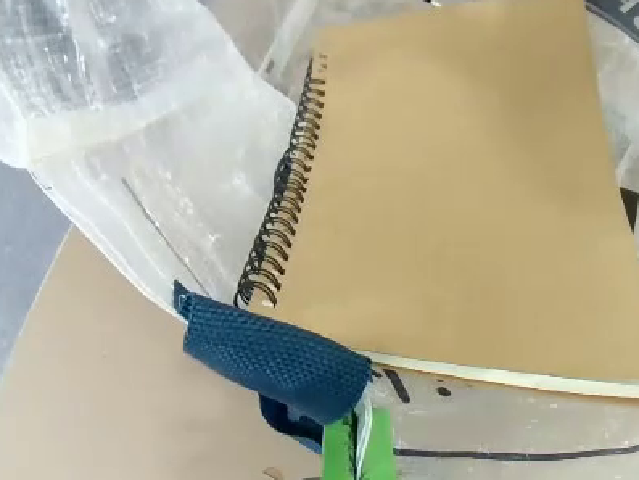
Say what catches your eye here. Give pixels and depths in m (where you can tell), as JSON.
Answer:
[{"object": "brown spiral notebook", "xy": [465, 205]}, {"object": "navy strap handle", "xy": [266, 355], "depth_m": 0.116}]

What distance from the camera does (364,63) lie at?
271 mm

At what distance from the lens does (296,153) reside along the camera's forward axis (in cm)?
23.6

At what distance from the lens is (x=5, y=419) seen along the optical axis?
34.6 centimetres

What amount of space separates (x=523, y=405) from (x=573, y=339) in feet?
0.095

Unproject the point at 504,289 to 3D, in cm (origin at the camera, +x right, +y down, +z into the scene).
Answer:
(6.1, 1.6, 18.6)

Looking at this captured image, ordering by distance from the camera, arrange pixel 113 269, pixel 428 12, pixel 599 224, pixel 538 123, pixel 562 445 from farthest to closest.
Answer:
1. pixel 113 269
2. pixel 428 12
3. pixel 538 123
4. pixel 599 224
5. pixel 562 445

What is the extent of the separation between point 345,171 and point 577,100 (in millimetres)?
104

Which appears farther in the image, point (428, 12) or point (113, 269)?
point (113, 269)

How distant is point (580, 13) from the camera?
23.2cm

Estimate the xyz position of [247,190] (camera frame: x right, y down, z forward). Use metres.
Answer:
(-0.026, -0.018, 0.209)

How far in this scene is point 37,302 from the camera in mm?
354

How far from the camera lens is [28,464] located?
340mm

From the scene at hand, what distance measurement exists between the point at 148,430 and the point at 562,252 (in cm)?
26.5

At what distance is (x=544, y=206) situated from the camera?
0.208m

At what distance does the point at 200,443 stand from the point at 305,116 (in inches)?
8.04

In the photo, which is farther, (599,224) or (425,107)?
(425,107)

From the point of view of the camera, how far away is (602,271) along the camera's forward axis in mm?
186
